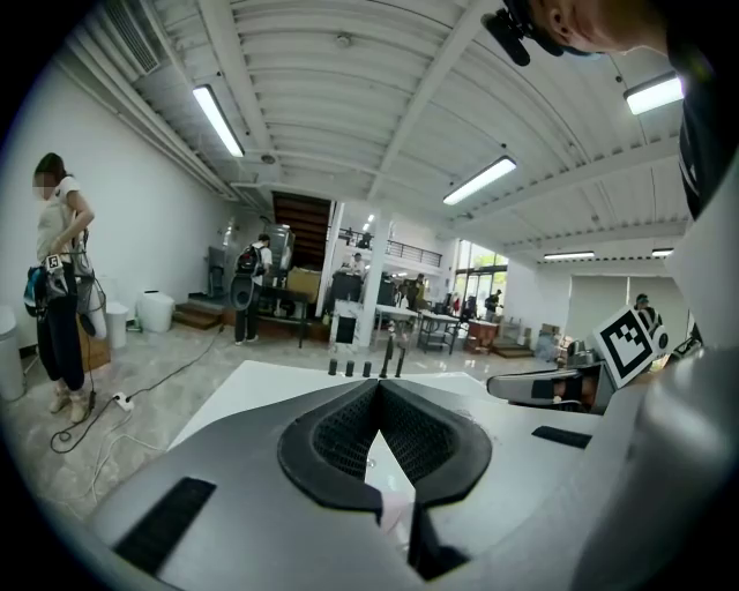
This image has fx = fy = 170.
What's the z-distance of the spot at pixel x=439, y=222 from the camera (centimetres)? Number only.
Answer: 349
From the camera, how far is the spot at pixel x=392, y=185 (centimetres)? Number only.
Answer: 268
Need the closer of the spot at pixel x=410, y=366 and the spot at pixel x=434, y=352 to the camera.
Answer: spot at pixel x=410, y=366
Of the spot at pixel x=258, y=261 and the spot at pixel x=529, y=342, which one is farther from the camera?
Answer: spot at pixel x=529, y=342
Work out how far the spot at pixel x=535, y=298 is from the camera's viewpoint. [centimetres] Number only.
Answer: 439
What is the true 3D distance from the spot at pixel x=258, y=261 to the spot at pixel x=410, y=366 (centimetres)? Number only.
Answer: 270
How far from the spot at pixel x=535, y=298 is the spot at pixel x=434, y=352 (centimetres)? Number only.
Answer: 410
